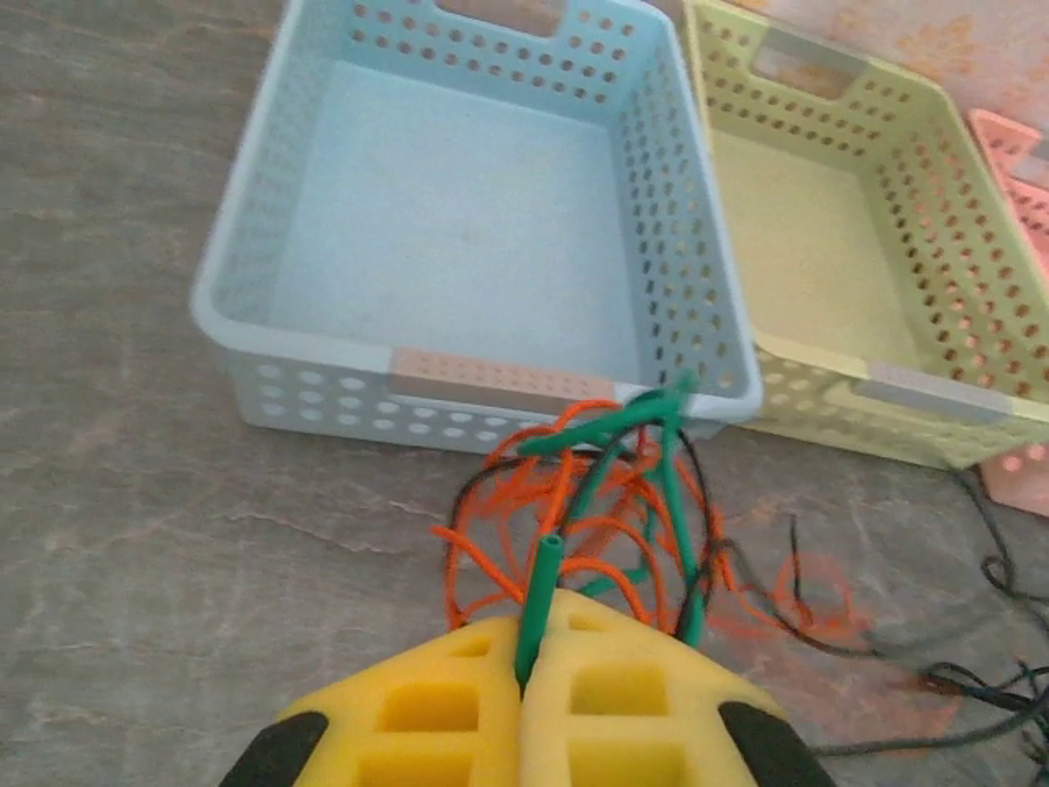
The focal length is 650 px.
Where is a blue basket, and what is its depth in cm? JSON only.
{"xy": [467, 241], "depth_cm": 36.1}
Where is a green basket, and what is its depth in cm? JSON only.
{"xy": [897, 299], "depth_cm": 45.0}
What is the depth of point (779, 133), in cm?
49.3
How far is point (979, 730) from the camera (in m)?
0.30
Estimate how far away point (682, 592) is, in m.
0.29
